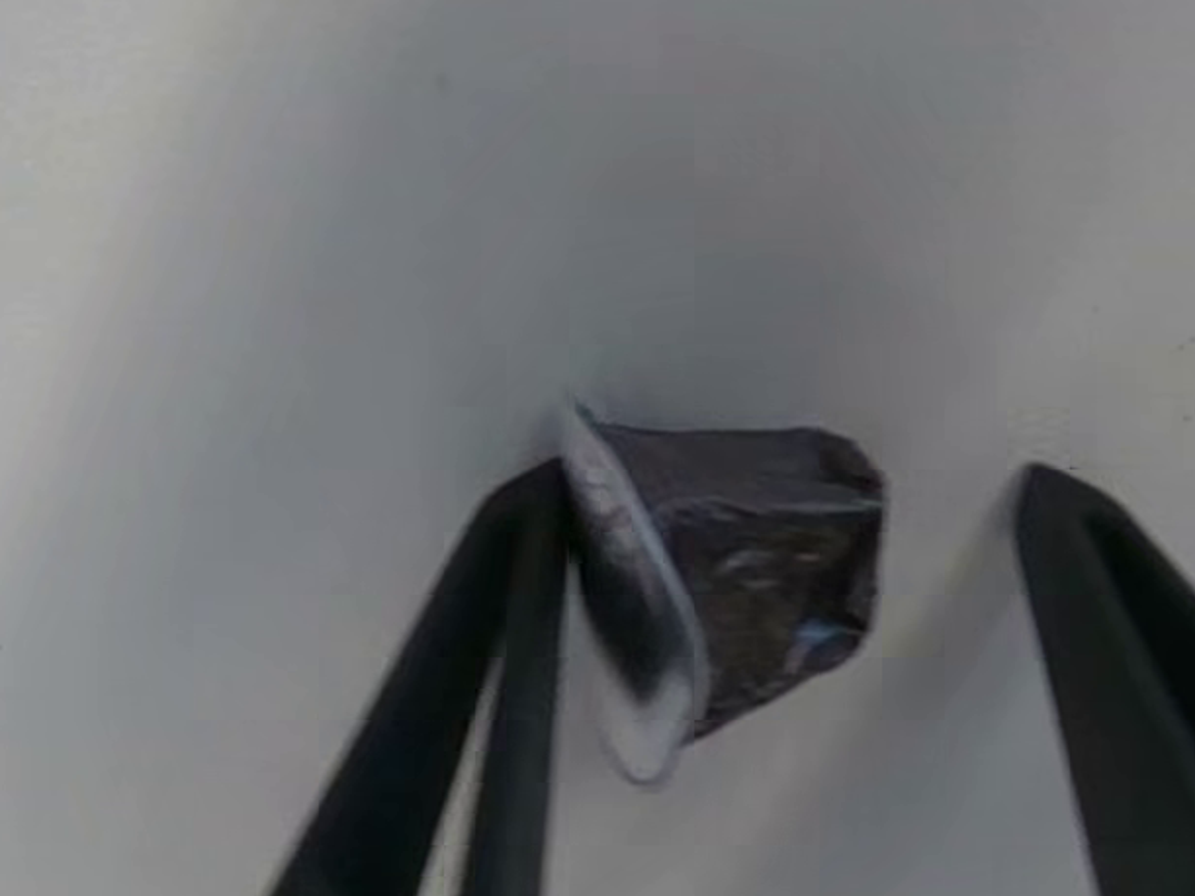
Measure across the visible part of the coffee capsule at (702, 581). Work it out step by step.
Real span ≈ 2.9 cm
Opposite edges: (581, 600), (881, 555)
Span in the image = √((881 − 581)² + (600 − 555)²) = 303 px
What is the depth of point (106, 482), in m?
0.123
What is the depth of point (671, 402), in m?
0.119
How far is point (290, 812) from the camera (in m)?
0.148
